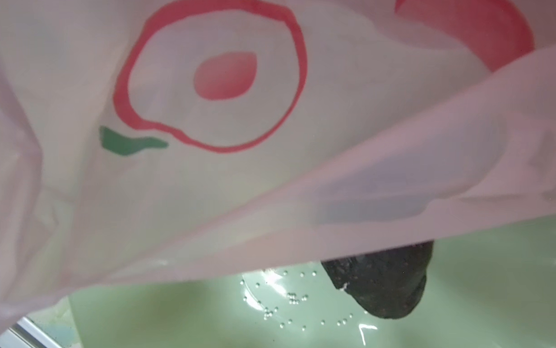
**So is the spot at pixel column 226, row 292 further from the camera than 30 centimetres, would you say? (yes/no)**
No

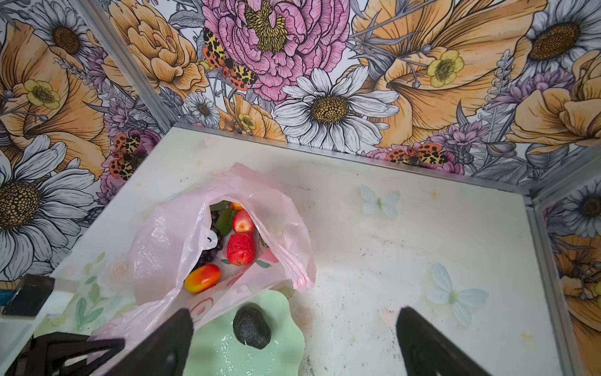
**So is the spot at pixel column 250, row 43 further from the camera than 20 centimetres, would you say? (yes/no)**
Yes

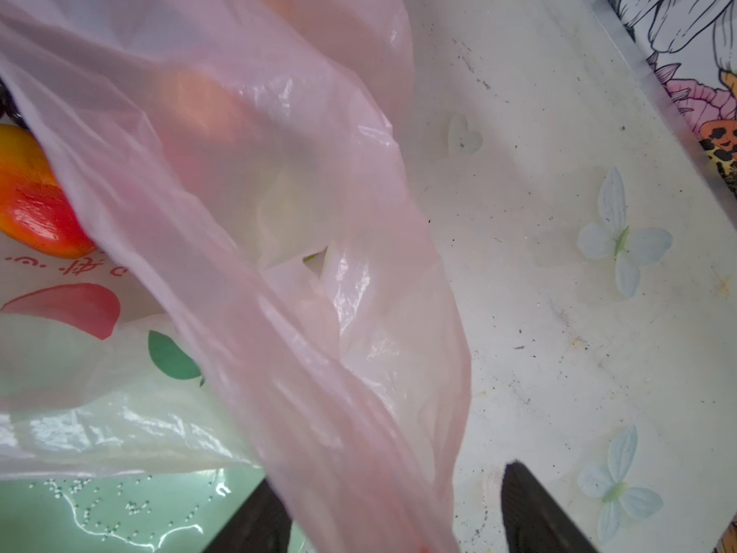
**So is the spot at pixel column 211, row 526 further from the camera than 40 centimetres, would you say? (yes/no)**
No

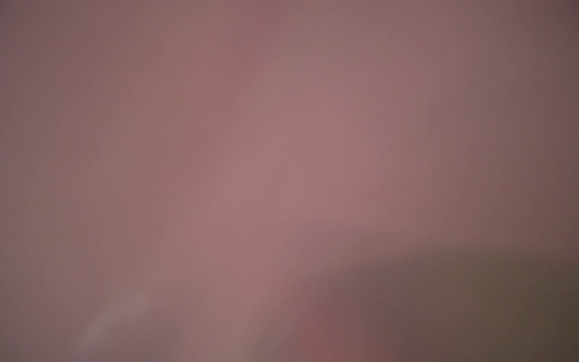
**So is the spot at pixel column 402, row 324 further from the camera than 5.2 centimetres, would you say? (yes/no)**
No

